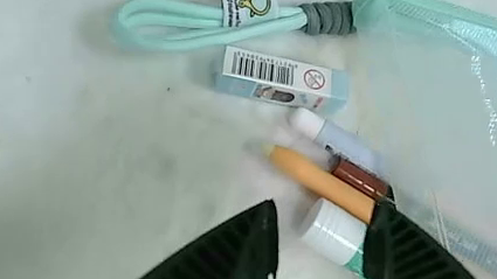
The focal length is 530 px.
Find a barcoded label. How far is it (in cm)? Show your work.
Position in the image: (280, 78)
Endpoints: (217, 67), (345, 96)
Size in pixels = sqrt((345 - 217)**2 + (96 - 67)**2) = 131 px
Real size ~ 5.7 cm
Distance from the camera = focal length * real size / size in pixels = 530 * 5.7 / 131 = 23.1 cm
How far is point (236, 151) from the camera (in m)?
0.223
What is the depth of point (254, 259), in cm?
12.4
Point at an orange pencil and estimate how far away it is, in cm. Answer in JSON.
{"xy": [311, 176], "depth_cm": 21.8}
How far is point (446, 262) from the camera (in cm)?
10.8
